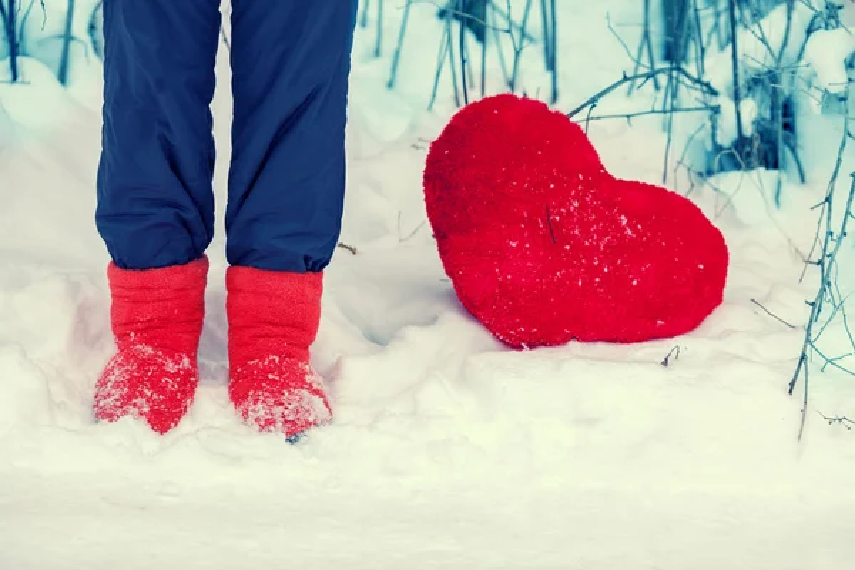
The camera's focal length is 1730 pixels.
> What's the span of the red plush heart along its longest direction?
It's 0.40 m long.
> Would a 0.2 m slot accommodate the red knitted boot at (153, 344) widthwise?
Yes.
